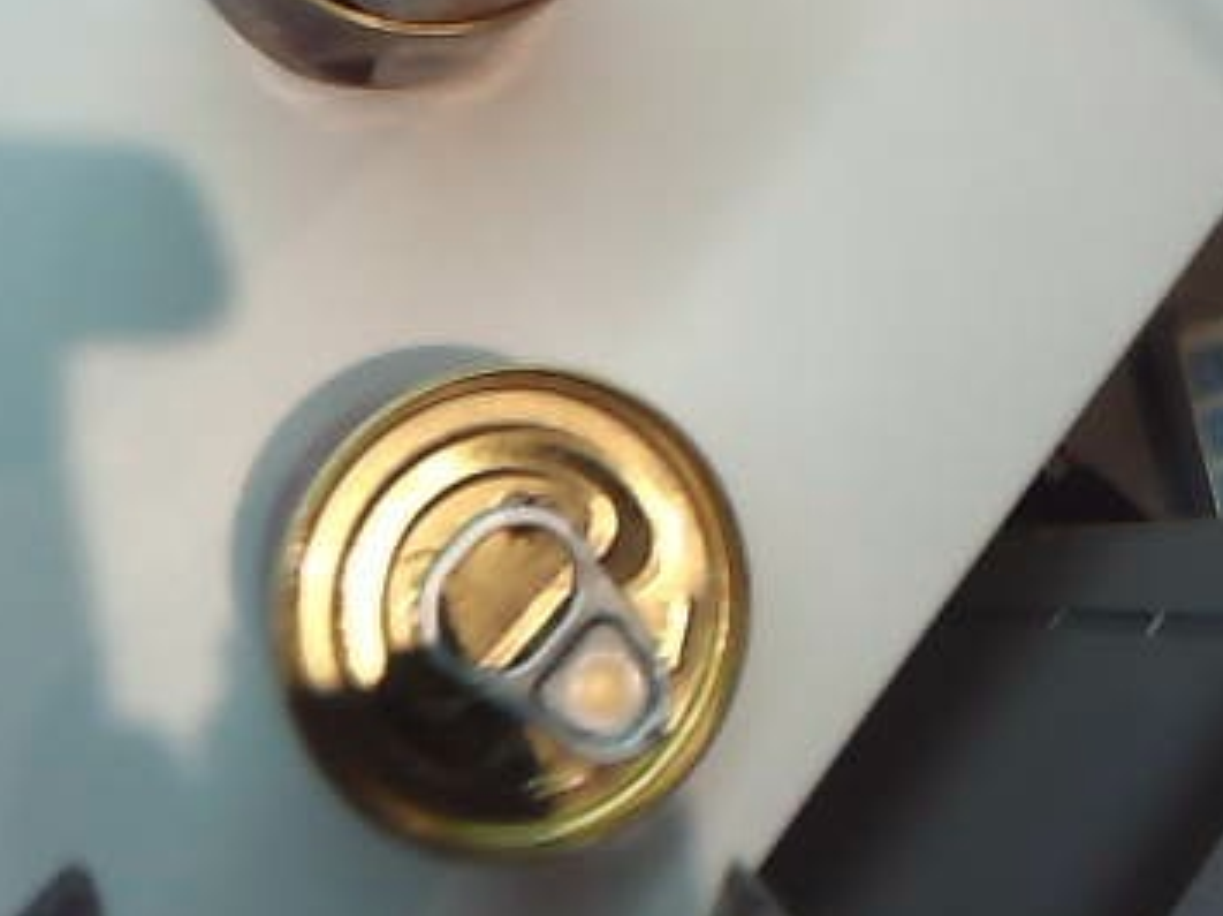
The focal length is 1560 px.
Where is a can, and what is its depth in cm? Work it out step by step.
Location: (509, 565)
Edges: (511, 368), (511, 855)
Span in pixels = 855 - 368 = 487 px
Actual span: about 5.3 cm
Distance from the camera = focal length * actual span / span in pixels = 1560 * 5.3 / 487 = 17.0 cm
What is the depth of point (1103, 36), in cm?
24.1
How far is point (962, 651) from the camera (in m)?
0.652
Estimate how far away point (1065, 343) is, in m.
0.235
